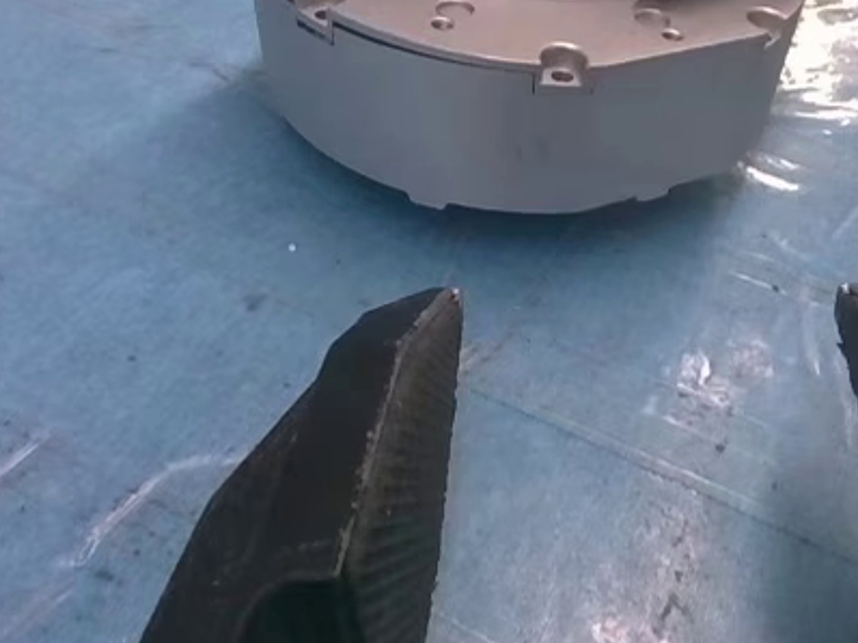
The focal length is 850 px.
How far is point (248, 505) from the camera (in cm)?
6.9
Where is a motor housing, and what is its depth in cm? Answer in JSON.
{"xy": [514, 85], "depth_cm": 10.9}
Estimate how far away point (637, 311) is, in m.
0.131
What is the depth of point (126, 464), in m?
0.102
